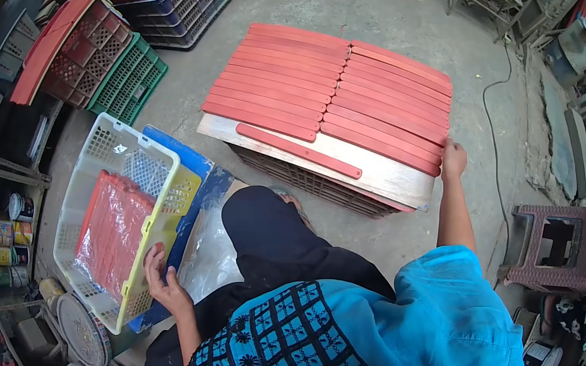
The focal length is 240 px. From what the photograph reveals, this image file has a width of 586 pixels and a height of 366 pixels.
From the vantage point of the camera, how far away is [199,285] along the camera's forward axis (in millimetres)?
634

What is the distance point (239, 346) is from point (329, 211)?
66.5 centimetres

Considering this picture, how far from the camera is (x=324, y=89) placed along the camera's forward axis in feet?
1.805

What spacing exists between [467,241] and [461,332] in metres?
0.252

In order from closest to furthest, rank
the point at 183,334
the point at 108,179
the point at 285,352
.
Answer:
1. the point at 285,352
2. the point at 183,334
3. the point at 108,179

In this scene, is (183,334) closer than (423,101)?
Yes

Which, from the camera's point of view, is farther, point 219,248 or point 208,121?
point 219,248

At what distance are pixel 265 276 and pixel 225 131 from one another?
1.170 feet

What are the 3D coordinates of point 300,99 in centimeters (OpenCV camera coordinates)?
(1.7, -20.1, 55.0)

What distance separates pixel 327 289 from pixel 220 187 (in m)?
0.510

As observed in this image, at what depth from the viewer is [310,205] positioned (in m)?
0.850

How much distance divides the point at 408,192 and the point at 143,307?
29.26 inches

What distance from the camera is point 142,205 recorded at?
0.492 m

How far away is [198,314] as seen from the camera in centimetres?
46.9

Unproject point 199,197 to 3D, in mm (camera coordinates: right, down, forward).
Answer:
(-245, 38, 596)

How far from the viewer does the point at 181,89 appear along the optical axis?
3.210ft

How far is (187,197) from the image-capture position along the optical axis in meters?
0.557

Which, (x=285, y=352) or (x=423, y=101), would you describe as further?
(x=423, y=101)

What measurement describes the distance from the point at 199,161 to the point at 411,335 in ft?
1.936

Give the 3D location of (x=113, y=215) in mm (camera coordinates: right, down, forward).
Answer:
(-467, 84, 487)

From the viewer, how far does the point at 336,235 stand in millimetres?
823

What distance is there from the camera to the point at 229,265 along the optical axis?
68.7cm

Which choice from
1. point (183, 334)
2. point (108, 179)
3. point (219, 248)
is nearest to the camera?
point (183, 334)
